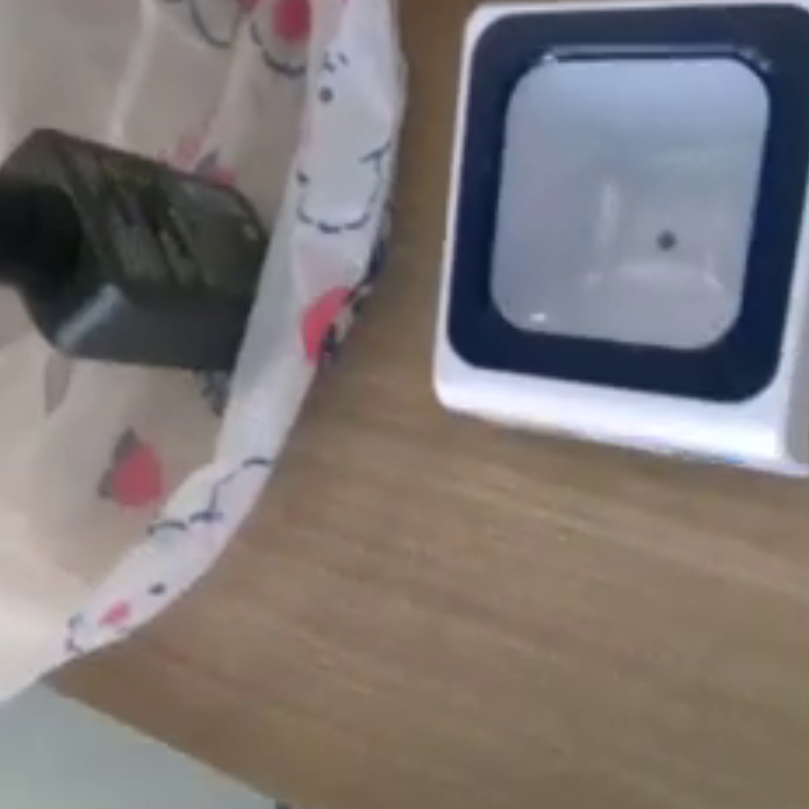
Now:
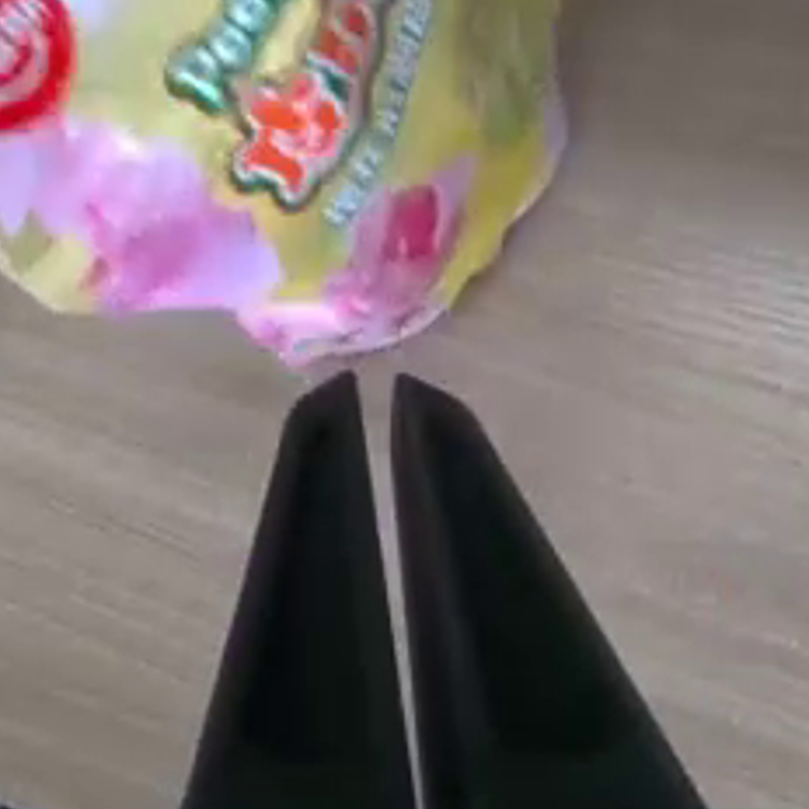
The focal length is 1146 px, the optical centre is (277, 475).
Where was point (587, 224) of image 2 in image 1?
out of view
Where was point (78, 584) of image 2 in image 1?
out of view
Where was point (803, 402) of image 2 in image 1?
out of view
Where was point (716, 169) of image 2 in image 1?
out of view
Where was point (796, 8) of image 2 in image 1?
out of view
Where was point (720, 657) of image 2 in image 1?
out of view
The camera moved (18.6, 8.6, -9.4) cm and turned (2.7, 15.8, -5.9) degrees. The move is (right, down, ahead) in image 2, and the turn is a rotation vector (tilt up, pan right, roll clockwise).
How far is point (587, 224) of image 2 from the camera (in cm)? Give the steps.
Same point in image 1: out of view, so can't triangulate
Depth by eye: about 35.6 cm
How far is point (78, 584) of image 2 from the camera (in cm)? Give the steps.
Same point in image 1: out of view, so can't triangulate
Depth by eye: about 39.2 cm
